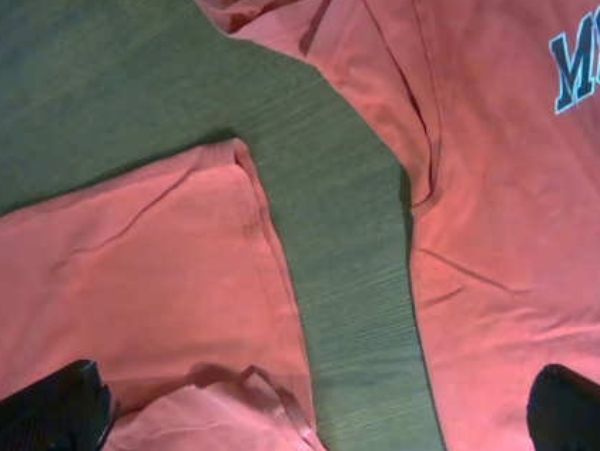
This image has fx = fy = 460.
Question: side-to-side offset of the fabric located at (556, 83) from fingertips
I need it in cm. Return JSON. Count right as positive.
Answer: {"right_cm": 13.7}

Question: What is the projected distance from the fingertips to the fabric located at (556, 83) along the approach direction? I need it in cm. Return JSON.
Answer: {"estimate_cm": 20.3}

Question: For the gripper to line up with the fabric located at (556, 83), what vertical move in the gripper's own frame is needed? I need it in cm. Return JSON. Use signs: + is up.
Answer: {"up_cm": 3.1}

